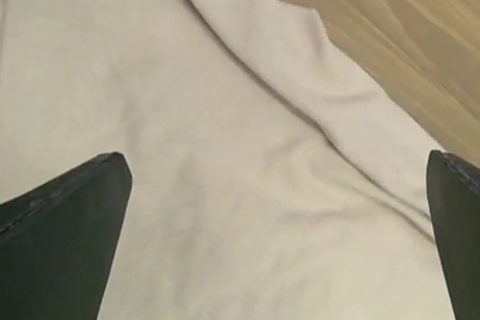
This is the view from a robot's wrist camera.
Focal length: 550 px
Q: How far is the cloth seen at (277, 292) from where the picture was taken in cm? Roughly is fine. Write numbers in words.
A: Thirty-five centimetres.
